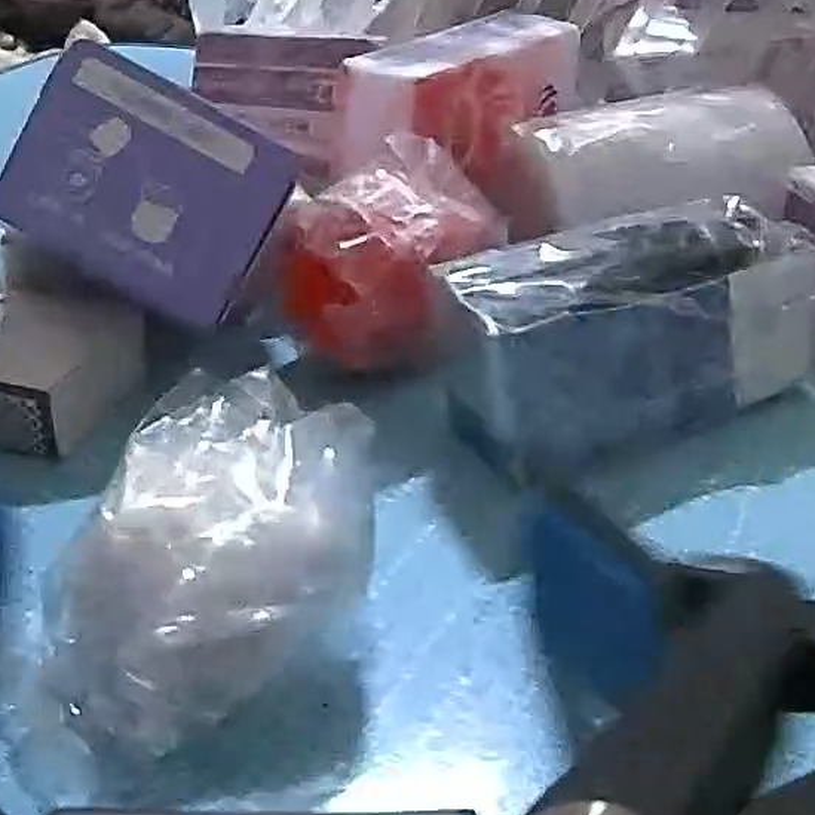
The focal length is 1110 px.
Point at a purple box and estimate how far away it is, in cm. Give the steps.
Location: (131, 175)
Opposite edges: (25, 123), (259, 249)
Size in the image = sqrt((259 - 25)^2 + (249 - 123)^2) = 266 px
Actual size ≈ 5.0 cm
Distance = focal length * actual size / size in the image = 1110 * 5.0 / 266 = 20.9 cm
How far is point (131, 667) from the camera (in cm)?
11.8
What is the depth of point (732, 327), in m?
0.187
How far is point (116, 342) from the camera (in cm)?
21.7
